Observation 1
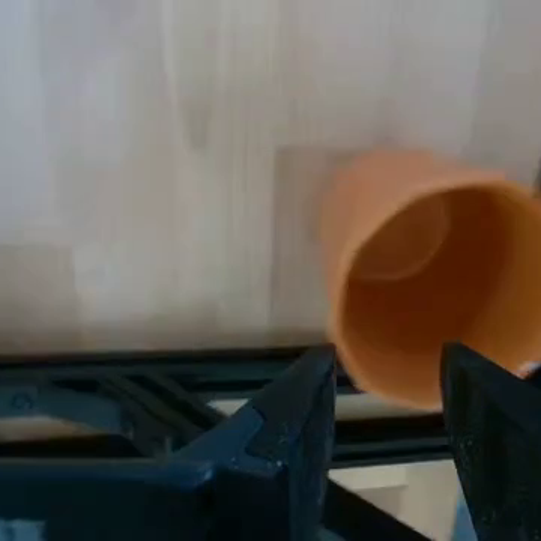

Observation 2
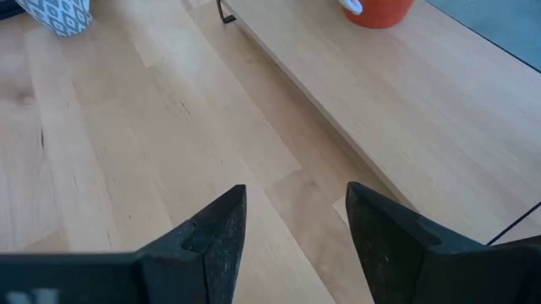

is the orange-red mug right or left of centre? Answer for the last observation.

Right

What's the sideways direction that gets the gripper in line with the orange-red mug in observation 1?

Right

